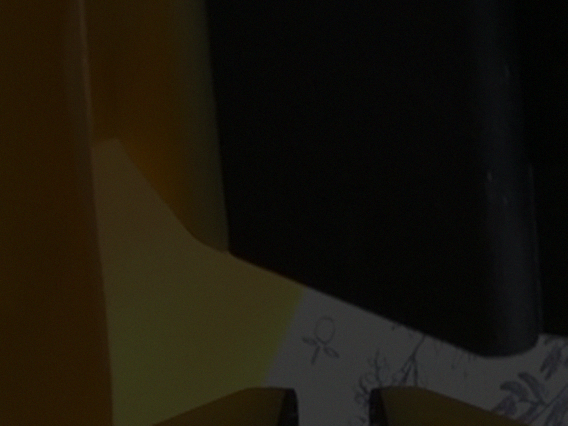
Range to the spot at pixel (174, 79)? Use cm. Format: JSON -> {"value_cm": 9.7}
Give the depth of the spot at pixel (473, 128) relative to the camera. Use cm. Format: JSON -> {"value_cm": 8.4}
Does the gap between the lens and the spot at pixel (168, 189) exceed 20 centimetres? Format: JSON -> {"value": false}
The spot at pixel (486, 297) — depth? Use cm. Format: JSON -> {"value_cm": 8.6}
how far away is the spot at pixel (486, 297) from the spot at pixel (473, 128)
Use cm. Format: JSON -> {"value_cm": 1.8}
